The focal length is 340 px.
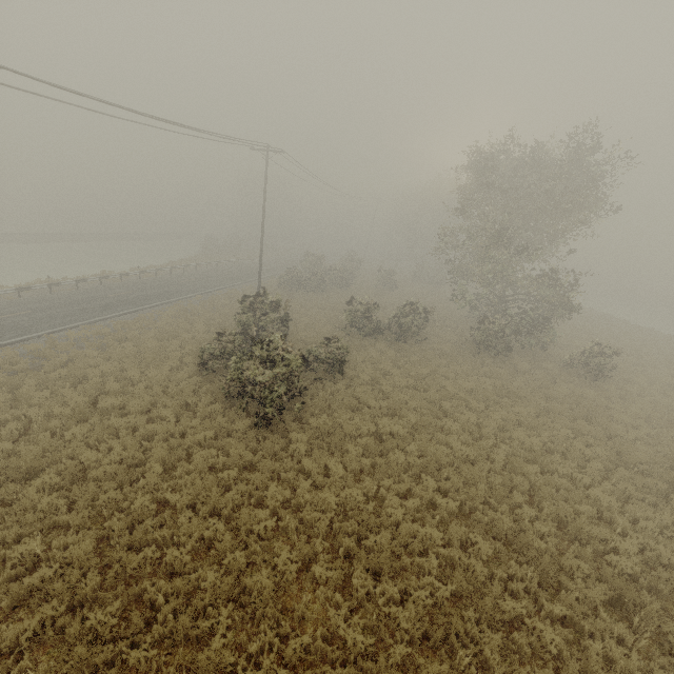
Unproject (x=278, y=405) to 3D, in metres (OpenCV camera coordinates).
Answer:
(-2.18, 2.58, 12.59)

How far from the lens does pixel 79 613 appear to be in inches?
243

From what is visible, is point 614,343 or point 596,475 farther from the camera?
point 614,343

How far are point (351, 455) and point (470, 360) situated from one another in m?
12.8

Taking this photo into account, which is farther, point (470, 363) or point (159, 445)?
point (470, 363)

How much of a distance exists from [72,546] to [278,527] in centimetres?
451

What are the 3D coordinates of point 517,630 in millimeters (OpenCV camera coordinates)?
(3796, 6164, 7082)

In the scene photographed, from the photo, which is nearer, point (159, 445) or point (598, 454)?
point (159, 445)

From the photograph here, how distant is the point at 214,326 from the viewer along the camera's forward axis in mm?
22031

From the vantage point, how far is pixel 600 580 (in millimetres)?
8328

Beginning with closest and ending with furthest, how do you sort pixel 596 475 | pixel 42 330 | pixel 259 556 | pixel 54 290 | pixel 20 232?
pixel 259 556 → pixel 596 475 → pixel 42 330 → pixel 54 290 → pixel 20 232

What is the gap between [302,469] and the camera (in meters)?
10.7

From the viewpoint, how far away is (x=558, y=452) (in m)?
13.0

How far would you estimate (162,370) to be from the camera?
15562mm

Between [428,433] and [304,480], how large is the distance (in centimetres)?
560

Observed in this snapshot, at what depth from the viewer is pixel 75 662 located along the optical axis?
5.47 meters

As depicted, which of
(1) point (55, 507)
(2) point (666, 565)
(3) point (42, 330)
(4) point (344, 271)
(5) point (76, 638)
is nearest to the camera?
(5) point (76, 638)

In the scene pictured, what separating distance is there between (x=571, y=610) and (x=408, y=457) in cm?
511

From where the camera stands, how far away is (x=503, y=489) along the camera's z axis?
10711 millimetres

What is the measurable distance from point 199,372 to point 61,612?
34.3 ft

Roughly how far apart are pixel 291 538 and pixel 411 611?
3.17 m

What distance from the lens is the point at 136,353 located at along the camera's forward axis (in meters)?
17.0
